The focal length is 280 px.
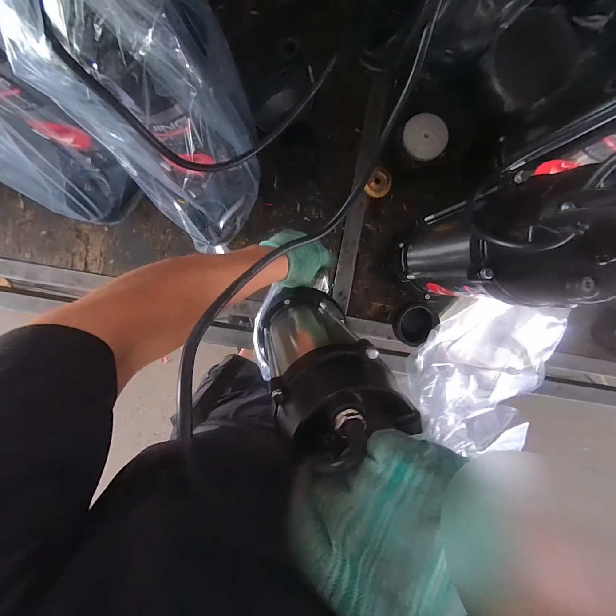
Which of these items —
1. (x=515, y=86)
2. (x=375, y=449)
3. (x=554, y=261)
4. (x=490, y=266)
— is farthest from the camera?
(x=515, y=86)

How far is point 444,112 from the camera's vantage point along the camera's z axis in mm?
493

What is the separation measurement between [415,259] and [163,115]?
360 millimetres

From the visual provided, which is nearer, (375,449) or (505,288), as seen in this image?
(375,449)

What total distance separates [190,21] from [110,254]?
17.33 inches

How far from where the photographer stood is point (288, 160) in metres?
0.515

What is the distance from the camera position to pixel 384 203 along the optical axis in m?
0.554

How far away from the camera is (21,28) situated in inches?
7.10

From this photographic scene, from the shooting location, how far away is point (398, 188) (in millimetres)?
547

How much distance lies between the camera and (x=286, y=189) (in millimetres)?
529

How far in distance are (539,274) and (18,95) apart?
51.9cm

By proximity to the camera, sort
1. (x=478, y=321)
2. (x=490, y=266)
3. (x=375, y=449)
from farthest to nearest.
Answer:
1. (x=478, y=321)
2. (x=490, y=266)
3. (x=375, y=449)

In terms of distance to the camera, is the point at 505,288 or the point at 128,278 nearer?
the point at 128,278

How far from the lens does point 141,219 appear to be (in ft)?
1.700

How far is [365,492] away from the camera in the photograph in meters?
0.152

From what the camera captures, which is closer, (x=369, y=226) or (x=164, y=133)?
(x=164, y=133)

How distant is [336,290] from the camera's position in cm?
55.7

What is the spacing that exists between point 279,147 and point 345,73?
6.15 inches

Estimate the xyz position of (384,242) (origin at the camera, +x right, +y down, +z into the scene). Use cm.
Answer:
(15.2, -13.1, 54.8)

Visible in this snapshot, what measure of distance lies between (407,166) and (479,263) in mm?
348

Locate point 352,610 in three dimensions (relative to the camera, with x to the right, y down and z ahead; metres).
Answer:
(0.021, 0.142, 0.130)

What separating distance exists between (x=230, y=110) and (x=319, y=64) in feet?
0.799

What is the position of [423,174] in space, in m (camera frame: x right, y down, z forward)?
(0.220, -0.255, 0.528)
